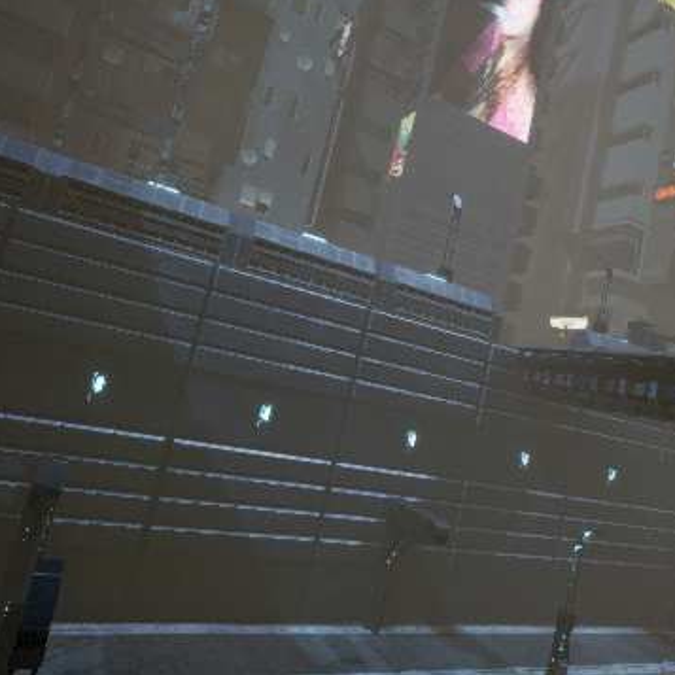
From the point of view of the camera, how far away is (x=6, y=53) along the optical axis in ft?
90.3

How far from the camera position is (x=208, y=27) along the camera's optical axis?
3341cm

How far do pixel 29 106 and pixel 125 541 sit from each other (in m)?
19.4

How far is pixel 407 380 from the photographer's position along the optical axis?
24226 millimetres

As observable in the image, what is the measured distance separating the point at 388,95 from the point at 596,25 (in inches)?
1668

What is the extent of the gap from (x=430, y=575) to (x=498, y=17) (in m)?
52.6

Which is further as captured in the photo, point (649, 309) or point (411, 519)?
point (649, 309)

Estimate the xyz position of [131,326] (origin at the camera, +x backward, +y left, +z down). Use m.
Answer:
(-20.49, 6.45, -0.40)

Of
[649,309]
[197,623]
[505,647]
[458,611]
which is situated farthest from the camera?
[649,309]

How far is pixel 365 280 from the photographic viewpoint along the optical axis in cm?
2396

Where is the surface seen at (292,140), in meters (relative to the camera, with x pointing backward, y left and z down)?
(-35.28, 2.43, -11.43)

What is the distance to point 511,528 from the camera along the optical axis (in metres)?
26.4

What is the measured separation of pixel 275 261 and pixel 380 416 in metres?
7.30

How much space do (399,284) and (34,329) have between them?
12.7 metres

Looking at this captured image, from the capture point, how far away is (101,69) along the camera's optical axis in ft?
104

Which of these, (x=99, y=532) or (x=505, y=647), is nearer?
(x=99, y=532)

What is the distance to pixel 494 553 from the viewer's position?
26117mm

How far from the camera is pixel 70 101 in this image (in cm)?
2925

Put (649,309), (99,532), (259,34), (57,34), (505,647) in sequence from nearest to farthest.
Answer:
(99,532), (505,647), (57,34), (259,34), (649,309)

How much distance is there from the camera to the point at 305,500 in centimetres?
2279

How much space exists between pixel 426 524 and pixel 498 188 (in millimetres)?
25342

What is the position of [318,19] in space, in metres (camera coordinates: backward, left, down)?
(-35.82, 0.95, -18.98)
